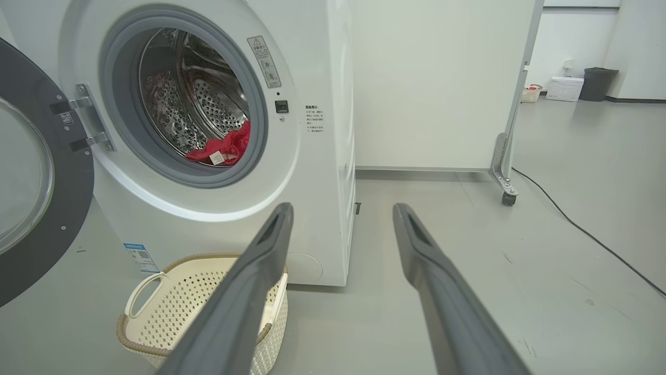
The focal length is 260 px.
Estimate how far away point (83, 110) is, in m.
0.455
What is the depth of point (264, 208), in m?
0.510
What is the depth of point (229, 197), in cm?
53.2
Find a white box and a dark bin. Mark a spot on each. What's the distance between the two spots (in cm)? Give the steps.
White box: pixel (564, 88), depth ≈ 227.0 cm
Dark bin: pixel (598, 84), depth ≈ 214.7 cm
Offset in the image plane ≈ 21.7 cm
Depth offset = 227.0 - 214.7 = 12.3 cm
Distance = sqrt(offset in the image plane^2 + depth offset^2) = sqrt(21.7^2 + 12.3^2) = 24.9 cm
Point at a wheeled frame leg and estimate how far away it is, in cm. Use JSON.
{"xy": [504, 183], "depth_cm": 94.8}
